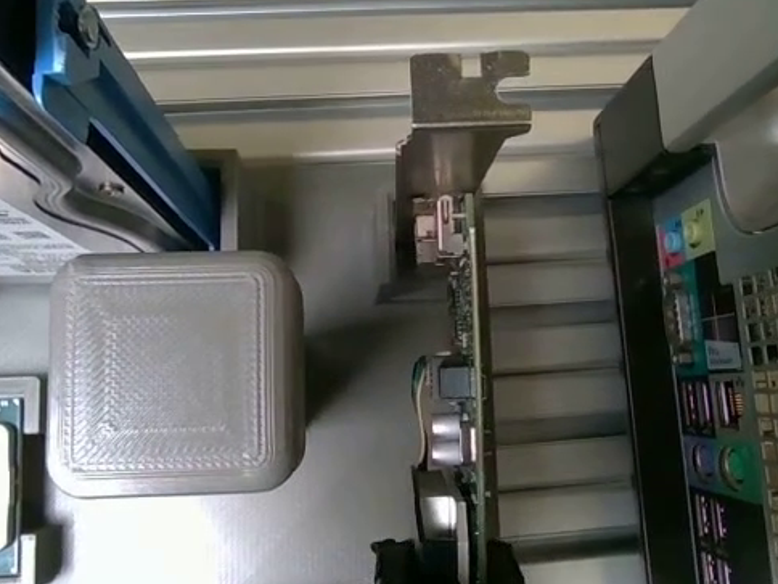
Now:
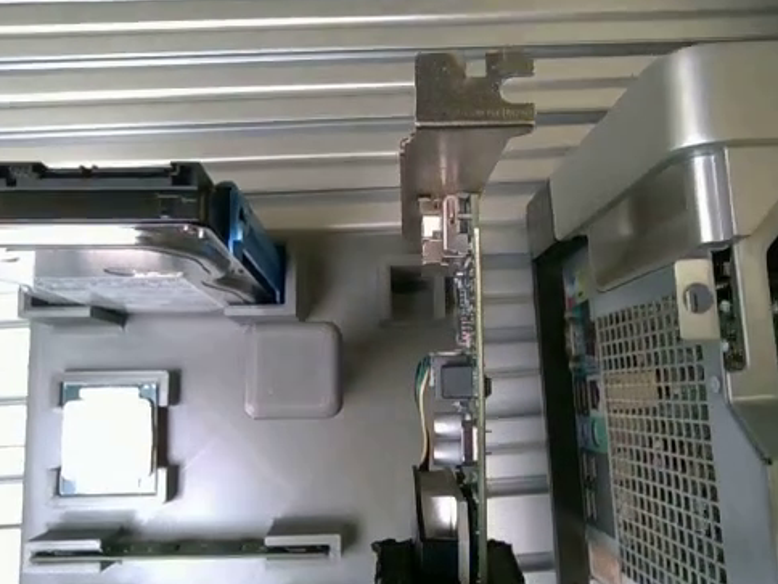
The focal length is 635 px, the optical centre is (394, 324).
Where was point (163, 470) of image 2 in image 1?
[30, 537]
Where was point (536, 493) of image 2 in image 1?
[618, 551]
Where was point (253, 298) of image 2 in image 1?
[163, 252]
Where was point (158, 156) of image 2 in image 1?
hidden
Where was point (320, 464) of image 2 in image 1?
[287, 517]
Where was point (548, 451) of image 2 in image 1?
[638, 489]
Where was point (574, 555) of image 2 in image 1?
out of view
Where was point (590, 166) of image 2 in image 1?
out of view
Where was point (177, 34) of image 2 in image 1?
out of view
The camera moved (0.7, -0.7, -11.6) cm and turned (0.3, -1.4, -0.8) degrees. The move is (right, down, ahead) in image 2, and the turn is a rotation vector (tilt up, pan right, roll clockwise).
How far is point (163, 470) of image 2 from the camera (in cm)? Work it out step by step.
In image 1: (30, 537)
Lens distortion: small
Without the rotation = (30, 537) rotated by (-0.3, 1.4, 0.8) degrees = (47, 533)
Shift in x = 47 - 163 = -116 px
Pixels from centre = 47 - 394 = -347 px
Depth = (focal length * move right - pixels from centre * move ahead) / shift = (635 * 0.7 - (-347) * (-11.6)) / (-116) = (444.5 - 4025.2) / (-116) = -3580.7 / (-116) = 30.9 cm
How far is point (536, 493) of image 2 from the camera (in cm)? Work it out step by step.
In image 1: (618, 551)
Lens distortion: small
Without the rotation = (618, 551) rotated by (-0.3, 1.4, 0.8) degrees = (633, 560)
Shift in x = 633 - 536 = 97 px
Pixels from centre = 633 - 394 = 239 px
Depth = (focal length * move right - pixels from centre * move ahead) / shift = (635 * 0.7 - 239 * (-11.6)) / 97 = (444.5 - (-2772.4)) / 97 = 3216.9 / 97 = 33.2 cm
